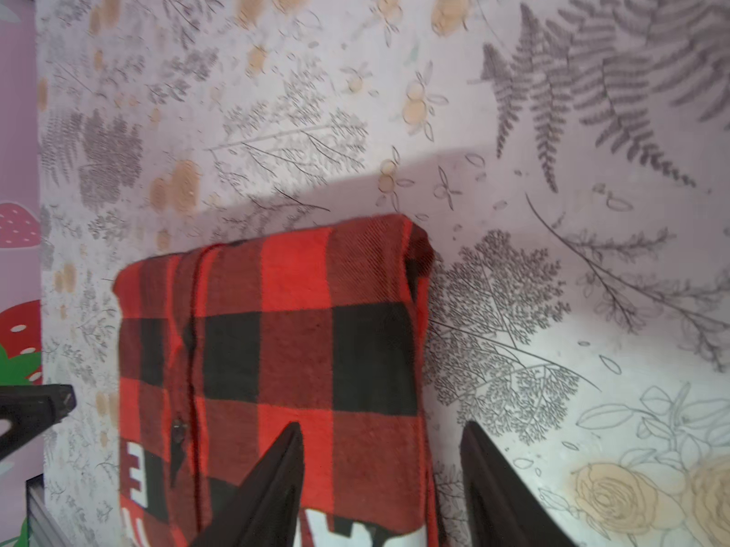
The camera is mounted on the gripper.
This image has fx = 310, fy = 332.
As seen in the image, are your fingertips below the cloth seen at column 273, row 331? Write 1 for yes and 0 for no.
1

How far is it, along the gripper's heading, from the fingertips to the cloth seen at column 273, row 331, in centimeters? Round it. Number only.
6

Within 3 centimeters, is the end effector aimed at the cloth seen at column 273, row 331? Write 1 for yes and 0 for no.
0

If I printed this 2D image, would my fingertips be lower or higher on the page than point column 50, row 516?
higher

